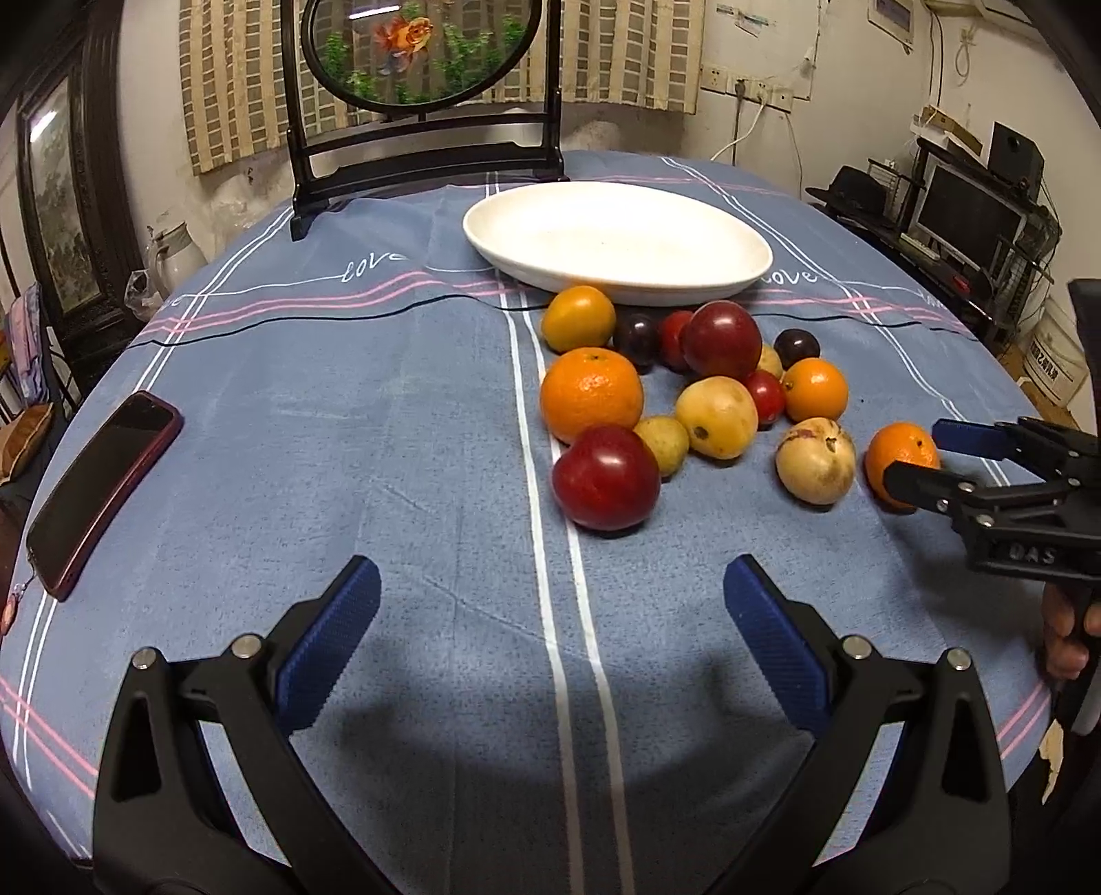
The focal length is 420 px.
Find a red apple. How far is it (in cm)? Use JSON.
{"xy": [606, 477], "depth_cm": 14.1}
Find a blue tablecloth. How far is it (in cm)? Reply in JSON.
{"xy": [345, 414], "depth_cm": 19.9}
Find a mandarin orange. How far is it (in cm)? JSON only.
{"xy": [894, 444], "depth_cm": 15.6}
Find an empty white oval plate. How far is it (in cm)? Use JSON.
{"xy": [620, 241], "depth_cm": 34.1}
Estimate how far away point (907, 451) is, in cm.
15.0
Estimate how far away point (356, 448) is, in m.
0.182
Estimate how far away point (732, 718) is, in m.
0.104
